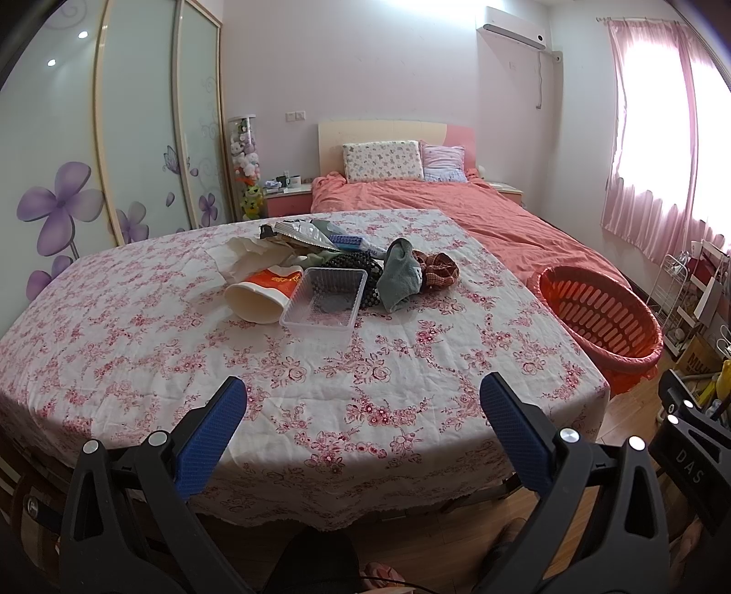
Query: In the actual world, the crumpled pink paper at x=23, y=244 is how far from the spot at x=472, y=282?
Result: I can't answer that: there isn't a crumpled pink paper in the photo.
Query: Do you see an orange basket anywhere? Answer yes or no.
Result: yes
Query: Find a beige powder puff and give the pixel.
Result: The camera can't see the beige powder puff from here.
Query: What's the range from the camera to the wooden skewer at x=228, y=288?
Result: This image doesn't seem to have a wooden skewer in it.
